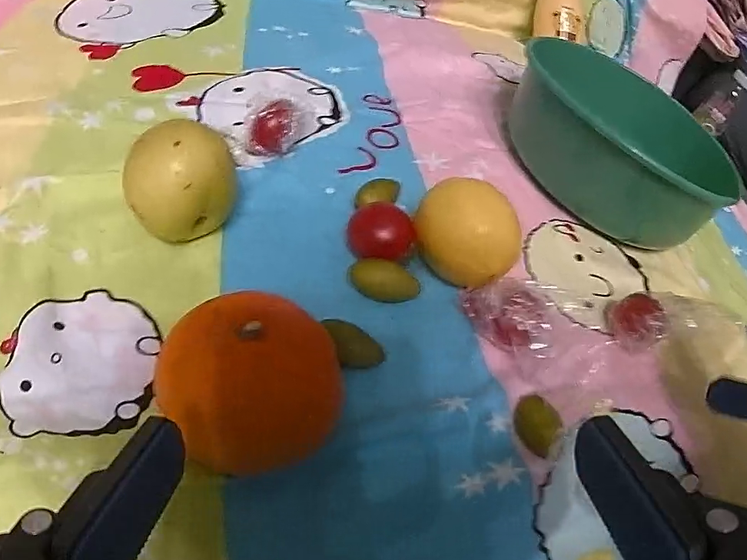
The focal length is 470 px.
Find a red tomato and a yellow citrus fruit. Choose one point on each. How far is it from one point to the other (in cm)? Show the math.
Red tomato: pixel (378, 230), depth ≈ 22.3 cm
Yellow citrus fruit: pixel (468, 230), depth ≈ 21.8 cm
Offset in the image plane ≈ 4.2 cm
Depth offset = 22.3 - 21.8 = 0.5 cm
Straight-line distance = sqrt(offset in the image plane^2 + depth offset^2) = sqrt(4.2^2 + 0.5^2) = 4.2 cm
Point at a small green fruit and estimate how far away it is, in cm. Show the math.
Location: (383, 281)
Edge pixels: (350, 280), (418, 280)
Size in pixels = 418 - 350 = 68 px
Actual size ≈ 3.2 cm
Depth = focal length * actual size / size in pixels = 470 * 3.2 / 68 = 22.1 cm
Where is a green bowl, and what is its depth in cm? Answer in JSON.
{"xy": [622, 157], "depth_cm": 25.1}
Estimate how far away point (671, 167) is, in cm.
37.9
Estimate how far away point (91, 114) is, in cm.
24.4
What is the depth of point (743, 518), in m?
0.060
